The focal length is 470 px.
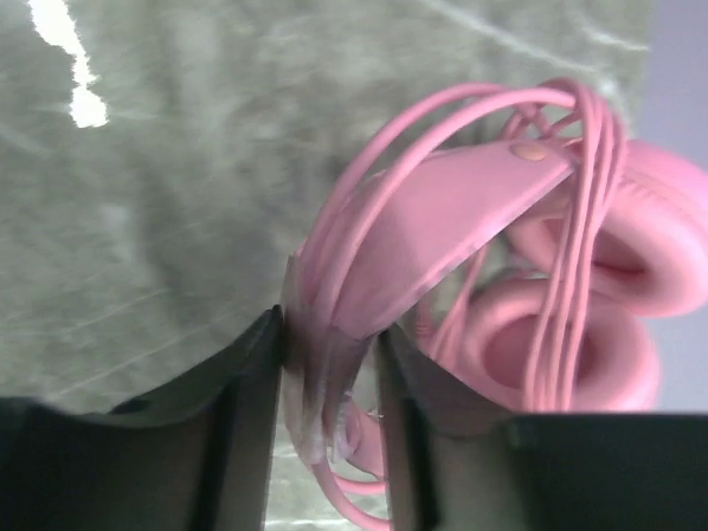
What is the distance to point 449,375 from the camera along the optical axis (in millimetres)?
93

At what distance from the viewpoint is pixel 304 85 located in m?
0.186

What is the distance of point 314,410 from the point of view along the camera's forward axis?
134 millimetres

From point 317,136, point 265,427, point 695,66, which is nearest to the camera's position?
point 265,427

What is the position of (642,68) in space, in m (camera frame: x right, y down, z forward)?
(0.198, -0.136, 0.317)

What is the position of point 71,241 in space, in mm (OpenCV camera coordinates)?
(-97, -8, 157)

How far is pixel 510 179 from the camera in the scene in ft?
0.447

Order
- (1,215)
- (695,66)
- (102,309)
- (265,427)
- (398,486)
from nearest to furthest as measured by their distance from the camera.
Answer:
1. (398,486)
2. (265,427)
3. (1,215)
4. (102,309)
5. (695,66)

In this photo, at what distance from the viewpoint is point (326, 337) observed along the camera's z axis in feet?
0.409

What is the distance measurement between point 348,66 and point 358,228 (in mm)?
101

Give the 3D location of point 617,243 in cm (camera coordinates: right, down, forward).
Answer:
(11.5, -1.0, 20.2)

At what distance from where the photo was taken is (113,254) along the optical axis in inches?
6.55

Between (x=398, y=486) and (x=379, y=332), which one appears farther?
(x=379, y=332)

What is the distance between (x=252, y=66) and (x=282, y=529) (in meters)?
0.241

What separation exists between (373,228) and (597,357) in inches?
5.70

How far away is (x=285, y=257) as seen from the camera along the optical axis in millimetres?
207

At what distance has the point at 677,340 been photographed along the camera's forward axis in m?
0.370

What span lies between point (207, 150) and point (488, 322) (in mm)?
157

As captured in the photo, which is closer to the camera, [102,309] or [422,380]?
[422,380]

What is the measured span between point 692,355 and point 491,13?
0.312 metres

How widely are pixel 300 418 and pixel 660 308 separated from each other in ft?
0.571

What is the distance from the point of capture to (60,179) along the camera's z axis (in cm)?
15.0

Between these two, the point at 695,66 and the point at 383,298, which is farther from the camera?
the point at 695,66
